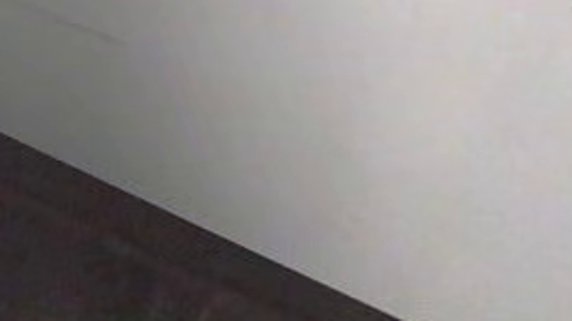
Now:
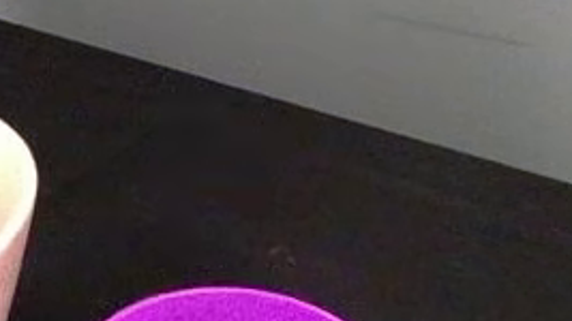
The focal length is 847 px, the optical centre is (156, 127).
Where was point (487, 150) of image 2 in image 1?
[73, 135]
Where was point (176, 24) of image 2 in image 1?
out of view
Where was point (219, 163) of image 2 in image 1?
out of view
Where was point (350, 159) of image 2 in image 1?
out of view
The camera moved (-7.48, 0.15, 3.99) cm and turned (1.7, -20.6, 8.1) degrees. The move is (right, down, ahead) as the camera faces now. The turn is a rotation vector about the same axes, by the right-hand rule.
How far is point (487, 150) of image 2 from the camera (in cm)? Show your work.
Match in image 1: (73, 135)
Lens distortion: small
Corrected for the turn = (73, 135) rotated by (-1.7, 20.6, -8.1) degrees = (386, 151)
Parallax in x = 386 − 487 = -101 px
Pixels from centre = 386 − 156 = 230 px
Depth = (focal length × move right − pixels from centre × move ahead) ÷ parallax = (847 × (-7.48) − 230 × 3.99) ÷ (-101) = (-6335.56 − 917.7) ÷ (-101) = -7253.26 ÷ (-101) = 71.8 cm
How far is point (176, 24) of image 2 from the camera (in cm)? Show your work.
Match in image 1: out of view, so can't triangulate
Depth ≈ 84.4 cm
